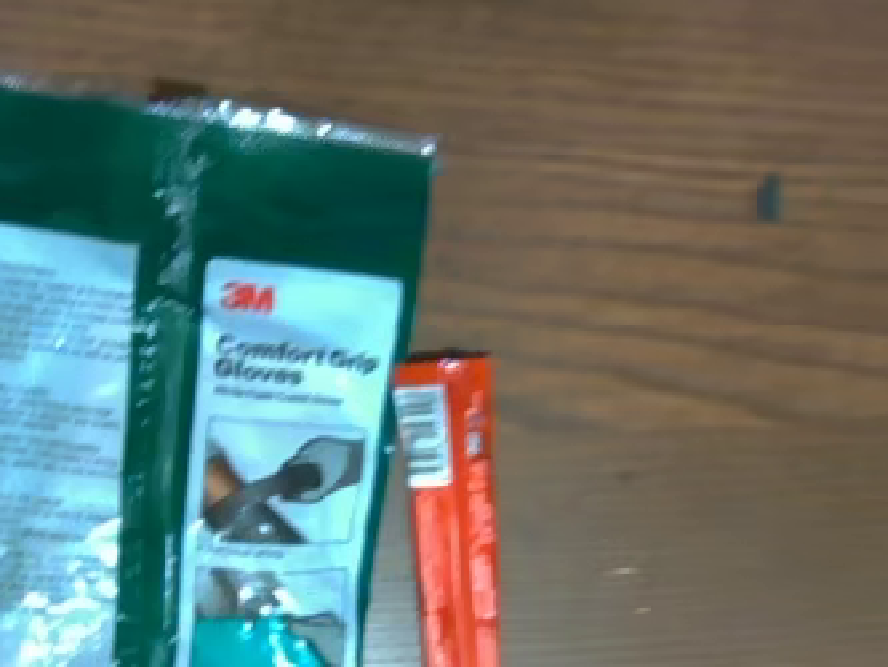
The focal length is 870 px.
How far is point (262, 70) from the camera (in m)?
0.259
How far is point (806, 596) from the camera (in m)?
0.331
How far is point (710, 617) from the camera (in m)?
0.327
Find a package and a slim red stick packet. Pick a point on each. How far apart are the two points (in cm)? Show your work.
Package: pixel (188, 246), depth ≈ 25.9 cm
Slim red stick packet: pixel (444, 385), depth ≈ 28.5 cm
Difference in the image plane ≈ 8.7 cm
Depth difference = 28.5 − 25.9 = 2.6 cm
Total distance = √(difference in the image plane² + depth difference²) = √(8.7² + 2.6²) = 9.1 cm
